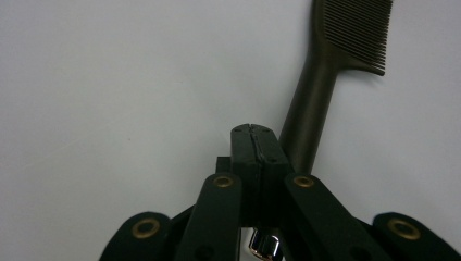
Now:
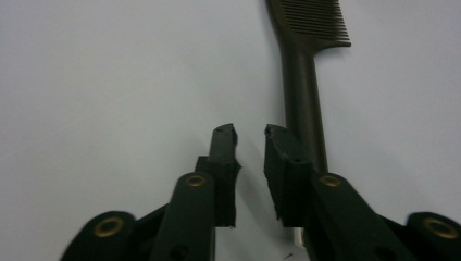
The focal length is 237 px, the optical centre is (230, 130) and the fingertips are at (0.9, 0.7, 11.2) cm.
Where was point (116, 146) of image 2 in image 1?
[125, 162]
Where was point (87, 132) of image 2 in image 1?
[94, 146]
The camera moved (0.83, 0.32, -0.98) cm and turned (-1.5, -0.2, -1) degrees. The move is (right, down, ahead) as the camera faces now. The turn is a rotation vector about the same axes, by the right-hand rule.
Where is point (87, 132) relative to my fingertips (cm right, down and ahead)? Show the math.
In image 1: (94, 146)
Lens distortion: small
Corrected for the turn = (94, 146) rotated by (1.5, 0.2, 1) degrees = (95, 137)
Shift in x = 95 − 87 = 8 px, too small to triangulate
Estimated depth ≈ 13.2 cm
Right of the camera = (x − centre x) × depth / focal length = (87 − 230) × 13.2 / 237 = -8.0 cm
Down from the camera = (y − centre y) × depth / focal length = (132 − 130) × 13.2 / 237 = 0.1 cm
Offset = (right, down, depth) − fingertips = (-8.0, 0.1, 13.2) − (0.9, 0.7, 11.2) = (-8.9, -0.6, 2.0) cm
If I closed now, would that point be between the fingertips? no
